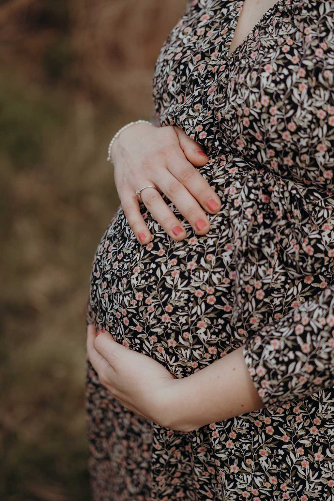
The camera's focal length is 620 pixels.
Based on this photo, what's the distance between the spot at (223, 248) and the pearl bracelet located at (118, 133)? Approx. 24.5 cm.
Can you measure the spot at (322, 231) to the spot at (209, 266)? Approx. 10.8 cm.
Estimate how far from the lens the pearl bracelet located at (118, 133) is. Approx. 75.1 cm.
How far does the spot at (322, 231) lie from the point of view of this shot? Approx. 55.2 cm.
Estimate the camera's range to the spot at (223, 248). Approx. 58.2 cm.
